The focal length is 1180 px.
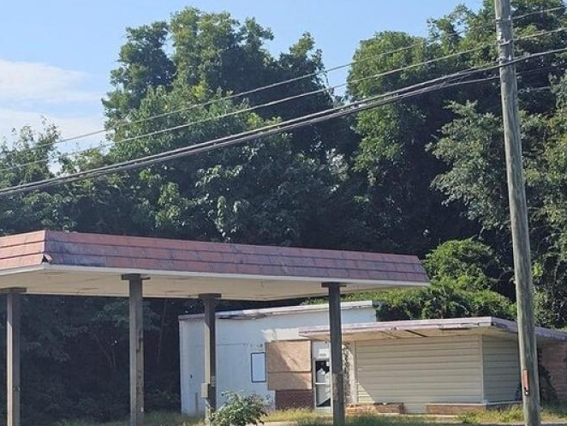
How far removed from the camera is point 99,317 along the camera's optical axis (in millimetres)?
48765

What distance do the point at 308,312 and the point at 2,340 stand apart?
40.0 ft

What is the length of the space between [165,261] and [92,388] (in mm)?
26069

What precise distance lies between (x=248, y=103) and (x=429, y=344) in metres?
29.3

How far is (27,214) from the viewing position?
4928 centimetres

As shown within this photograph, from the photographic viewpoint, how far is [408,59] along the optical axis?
5958cm

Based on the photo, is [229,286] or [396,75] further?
[396,75]

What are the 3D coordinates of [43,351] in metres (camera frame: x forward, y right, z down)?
(46.87, -9.59, 5.53)

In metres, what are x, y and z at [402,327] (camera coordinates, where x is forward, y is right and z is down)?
(37.16, 3.75, 3.60)

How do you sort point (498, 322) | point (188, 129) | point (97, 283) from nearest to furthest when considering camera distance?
point (97, 283) < point (498, 322) < point (188, 129)

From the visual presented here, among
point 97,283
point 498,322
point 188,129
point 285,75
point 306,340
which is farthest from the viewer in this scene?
point 285,75

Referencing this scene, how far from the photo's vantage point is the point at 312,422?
3433cm

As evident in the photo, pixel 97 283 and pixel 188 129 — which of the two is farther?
pixel 188 129

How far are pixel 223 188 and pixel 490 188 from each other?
11.9 meters

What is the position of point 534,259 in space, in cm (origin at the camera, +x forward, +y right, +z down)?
(4722, 1009, 185)

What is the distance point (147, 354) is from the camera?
5428cm

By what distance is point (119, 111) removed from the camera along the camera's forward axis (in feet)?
241

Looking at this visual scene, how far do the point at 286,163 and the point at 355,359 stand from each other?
15.3 meters

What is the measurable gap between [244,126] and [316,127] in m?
9.84

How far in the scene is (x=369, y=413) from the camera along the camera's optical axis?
3920 centimetres

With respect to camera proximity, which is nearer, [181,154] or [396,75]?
[181,154]

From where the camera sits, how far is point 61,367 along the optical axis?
5104 cm

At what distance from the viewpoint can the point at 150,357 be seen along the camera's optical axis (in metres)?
54.2
